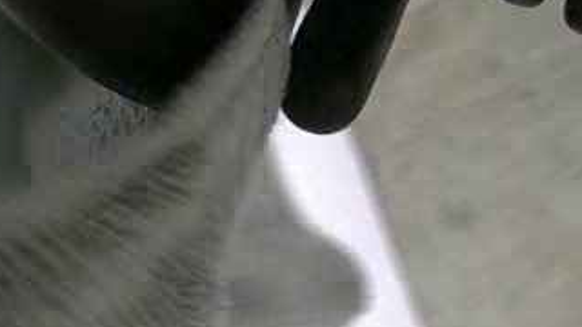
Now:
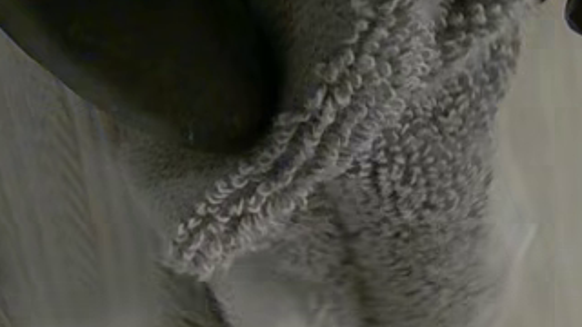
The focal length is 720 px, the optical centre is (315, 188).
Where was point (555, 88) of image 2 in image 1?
out of view
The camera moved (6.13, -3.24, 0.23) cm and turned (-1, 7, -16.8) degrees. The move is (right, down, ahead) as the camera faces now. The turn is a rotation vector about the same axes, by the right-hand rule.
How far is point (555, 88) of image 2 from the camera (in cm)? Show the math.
Same point in image 1: out of view, so can't triangulate
Depth ≈ 62.4 cm
